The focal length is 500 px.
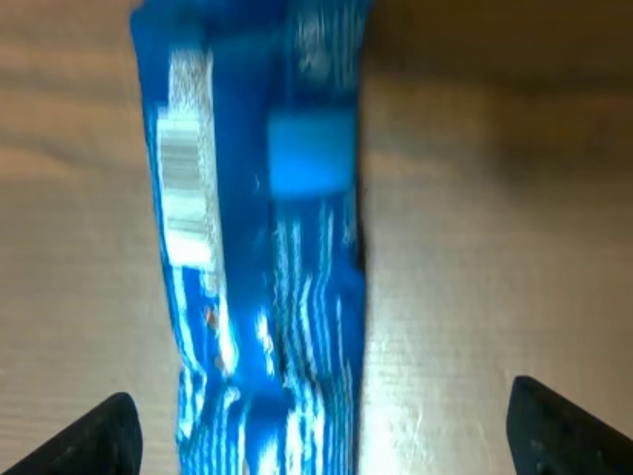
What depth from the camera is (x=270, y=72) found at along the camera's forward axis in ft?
0.349

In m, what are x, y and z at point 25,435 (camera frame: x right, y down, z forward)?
(-0.107, 0.073, 0.178)

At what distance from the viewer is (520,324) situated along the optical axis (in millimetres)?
146

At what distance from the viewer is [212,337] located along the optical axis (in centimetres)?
12.7

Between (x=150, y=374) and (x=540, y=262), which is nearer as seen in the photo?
(x=540, y=262)

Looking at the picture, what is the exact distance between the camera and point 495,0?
0.403 ft

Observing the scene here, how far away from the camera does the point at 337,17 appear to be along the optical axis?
110 millimetres

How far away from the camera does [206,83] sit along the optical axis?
10.6cm

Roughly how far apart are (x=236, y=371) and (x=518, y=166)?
93 millimetres

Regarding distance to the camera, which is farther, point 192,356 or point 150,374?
point 150,374

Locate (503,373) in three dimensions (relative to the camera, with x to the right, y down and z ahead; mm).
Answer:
(57, 41, 151)

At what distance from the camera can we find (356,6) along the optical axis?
113 mm

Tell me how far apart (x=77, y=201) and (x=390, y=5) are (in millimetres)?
105

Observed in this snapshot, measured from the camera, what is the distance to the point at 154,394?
166 millimetres

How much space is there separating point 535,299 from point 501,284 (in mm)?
11

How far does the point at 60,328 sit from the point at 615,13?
183mm

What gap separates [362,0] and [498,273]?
82mm

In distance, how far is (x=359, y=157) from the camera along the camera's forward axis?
13.7 cm

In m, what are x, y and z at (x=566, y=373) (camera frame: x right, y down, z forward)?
(0.075, 0.041, 0.149)

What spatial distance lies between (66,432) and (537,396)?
0.077m

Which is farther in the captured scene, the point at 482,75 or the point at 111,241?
the point at 111,241
